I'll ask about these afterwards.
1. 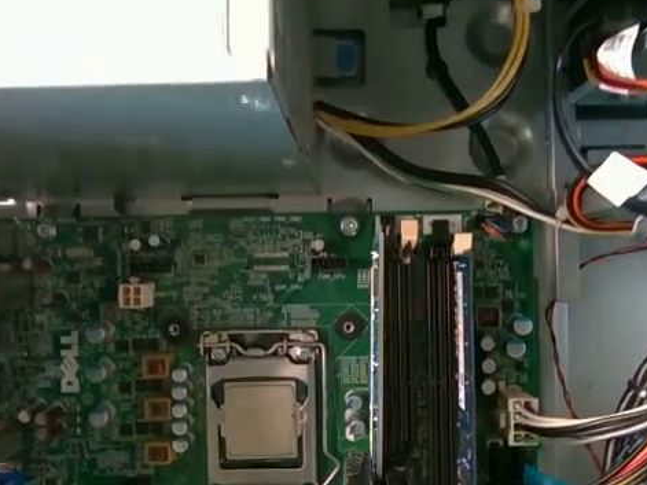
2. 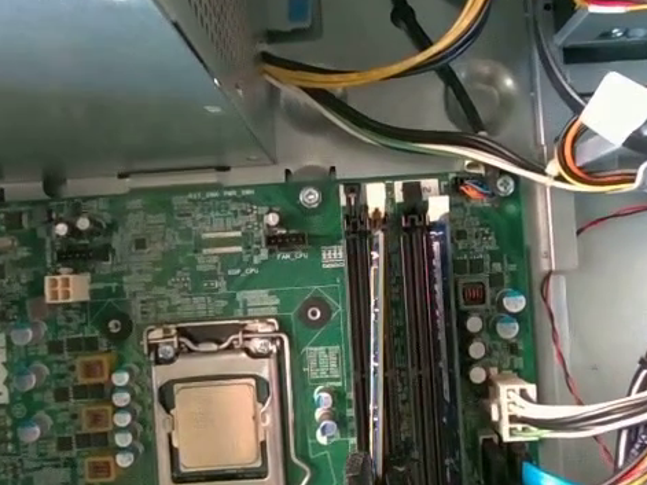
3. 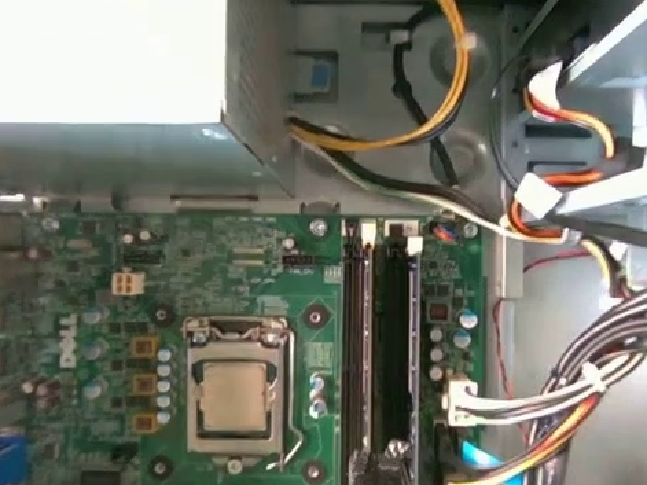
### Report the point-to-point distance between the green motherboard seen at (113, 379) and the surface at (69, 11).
That's roughly 189 mm.

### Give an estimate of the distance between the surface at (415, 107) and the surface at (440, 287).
Roughly 90 mm.

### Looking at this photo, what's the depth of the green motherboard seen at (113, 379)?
Looks like 267 mm.

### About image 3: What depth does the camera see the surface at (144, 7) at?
It's about 127 mm away.

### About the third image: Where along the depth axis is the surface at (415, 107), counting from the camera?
About 272 mm.

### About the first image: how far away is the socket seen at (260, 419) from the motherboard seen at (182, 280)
68 mm

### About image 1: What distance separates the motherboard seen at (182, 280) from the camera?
238 mm, roughly.

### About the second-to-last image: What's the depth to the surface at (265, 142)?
Approximately 189 mm.

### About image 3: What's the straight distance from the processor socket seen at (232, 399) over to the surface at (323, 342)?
Somewhere around 51 mm.

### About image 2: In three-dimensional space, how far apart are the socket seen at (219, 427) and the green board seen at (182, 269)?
That's roughly 60 mm.

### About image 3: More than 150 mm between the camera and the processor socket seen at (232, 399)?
Yes.

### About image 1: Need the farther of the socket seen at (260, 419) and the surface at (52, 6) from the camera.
It would be the socket seen at (260, 419).

